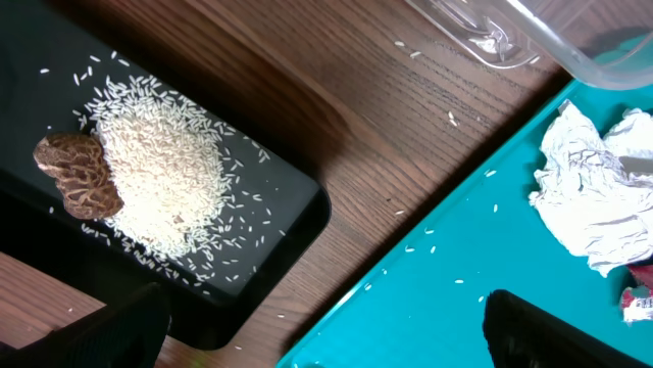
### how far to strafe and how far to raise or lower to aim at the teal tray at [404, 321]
69 mm to the right, 164 mm down

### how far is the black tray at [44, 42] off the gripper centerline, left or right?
184 mm to the left

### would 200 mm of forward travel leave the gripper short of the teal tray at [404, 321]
No

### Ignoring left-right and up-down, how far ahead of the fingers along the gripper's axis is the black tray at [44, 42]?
162 mm

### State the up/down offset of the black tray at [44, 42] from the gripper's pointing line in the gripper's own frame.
61 mm up

